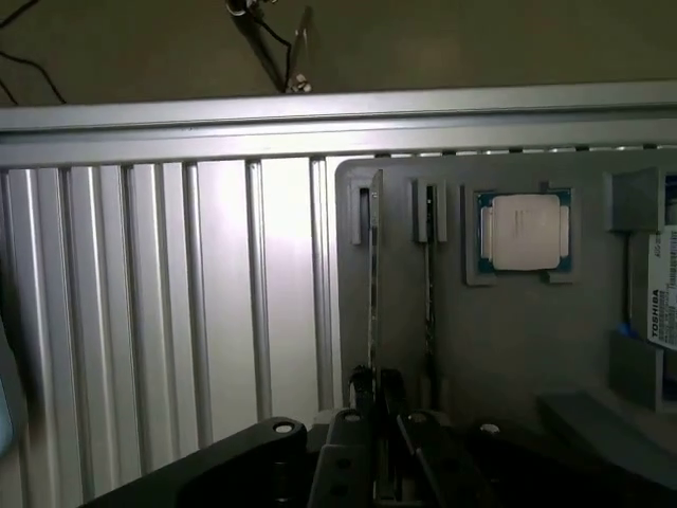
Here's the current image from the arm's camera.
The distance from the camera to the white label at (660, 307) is 8.3in.
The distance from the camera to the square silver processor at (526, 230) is 9.0in.
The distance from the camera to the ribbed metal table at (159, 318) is 10.3in.
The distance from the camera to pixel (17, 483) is 10.6in.
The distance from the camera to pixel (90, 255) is 10.2in.
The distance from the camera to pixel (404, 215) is 9.5in.
